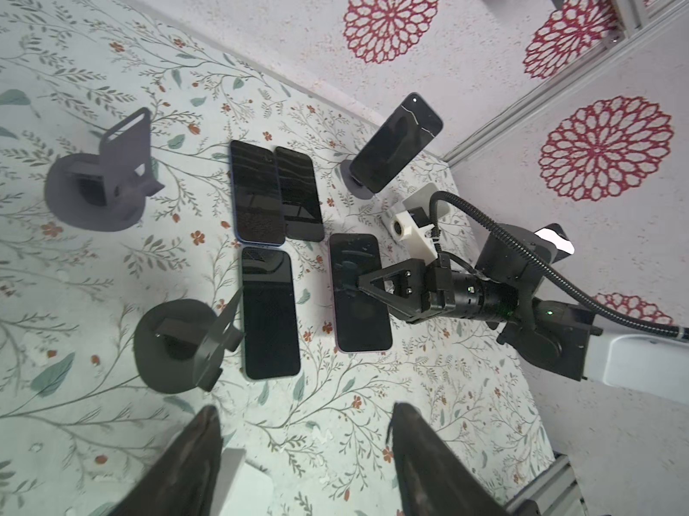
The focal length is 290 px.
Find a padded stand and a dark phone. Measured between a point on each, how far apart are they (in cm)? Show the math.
Padded stand: pixel (97, 210), depth ≈ 28.6 cm
Dark phone: pixel (361, 314), depth ≈ 37.4 cm
Difference across the image ≈ 29.8 cm
Depth difference = 37.4 − 28.6 = 8.8 cm
Distance = √(difference across the image² + depth difference²) = √(29.8² + 8.8²) = 31.1 cm
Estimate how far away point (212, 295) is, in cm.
32.1
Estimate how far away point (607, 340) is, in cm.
29.6
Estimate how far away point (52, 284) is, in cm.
24.7
